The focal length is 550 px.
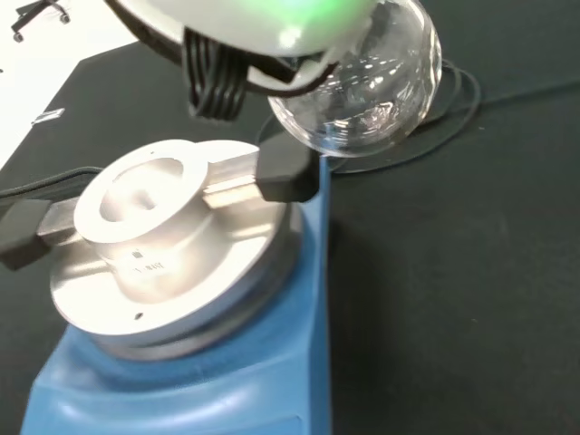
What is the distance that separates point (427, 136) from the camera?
1.428ft

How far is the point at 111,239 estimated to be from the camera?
0.896 ft

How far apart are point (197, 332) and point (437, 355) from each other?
130 mm

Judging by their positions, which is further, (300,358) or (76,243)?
(76,243)

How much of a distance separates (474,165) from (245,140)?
0.215 meters

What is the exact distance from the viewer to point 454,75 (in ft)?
1.573

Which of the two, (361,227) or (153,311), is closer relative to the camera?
(153,311)

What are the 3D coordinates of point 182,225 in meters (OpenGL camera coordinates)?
(-0.054, -0.003, -0.274)

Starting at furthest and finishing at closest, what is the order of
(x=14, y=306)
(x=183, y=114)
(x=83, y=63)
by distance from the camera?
(x=83, y=63), (x=183, y=114), (x=14, y=306)

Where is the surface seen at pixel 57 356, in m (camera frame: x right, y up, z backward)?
(-0.132, -0.078, -0.314)

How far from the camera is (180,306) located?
26.2cm

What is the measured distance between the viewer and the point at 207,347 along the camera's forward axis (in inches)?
10.88

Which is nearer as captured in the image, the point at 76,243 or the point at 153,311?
the point at 153,311

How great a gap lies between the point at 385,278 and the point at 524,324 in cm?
8.5

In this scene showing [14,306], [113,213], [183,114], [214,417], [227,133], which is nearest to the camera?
[214,417]

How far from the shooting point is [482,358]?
11.48 inches

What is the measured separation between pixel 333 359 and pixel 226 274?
9.5 cm

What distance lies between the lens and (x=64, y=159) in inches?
24.07

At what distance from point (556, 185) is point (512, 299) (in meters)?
0.094

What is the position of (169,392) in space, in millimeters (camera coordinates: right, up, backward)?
(-59, -83, -264)

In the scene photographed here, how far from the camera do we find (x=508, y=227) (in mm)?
346

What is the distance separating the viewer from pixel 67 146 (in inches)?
24.86

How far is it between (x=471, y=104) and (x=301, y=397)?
0.973 ft
